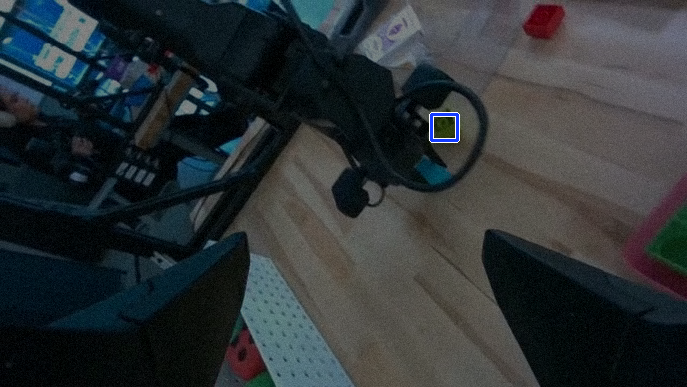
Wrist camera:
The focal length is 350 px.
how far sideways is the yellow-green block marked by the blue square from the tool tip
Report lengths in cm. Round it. right: 12
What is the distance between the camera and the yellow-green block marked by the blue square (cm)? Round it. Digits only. 45
